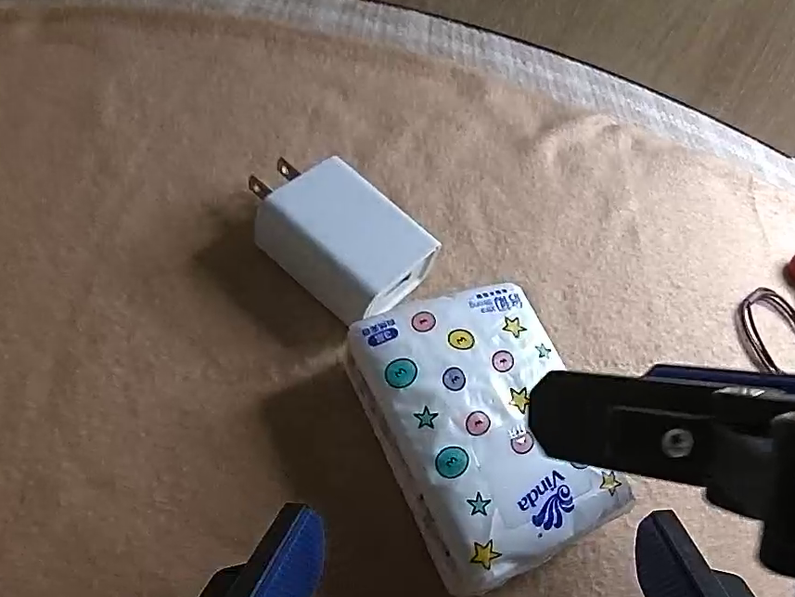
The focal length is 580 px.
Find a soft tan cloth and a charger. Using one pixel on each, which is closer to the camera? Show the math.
Soft tan cloth: pixel (32, 388), depth ~ 13.6 cm
Charger: pixel (330, 229), depth ~ 17.0 cm
Compare the depths: 13.6 < 17.0
Closer: soft tan cloth
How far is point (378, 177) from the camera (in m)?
0.218
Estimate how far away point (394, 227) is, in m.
0.179
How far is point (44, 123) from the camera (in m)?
0.174
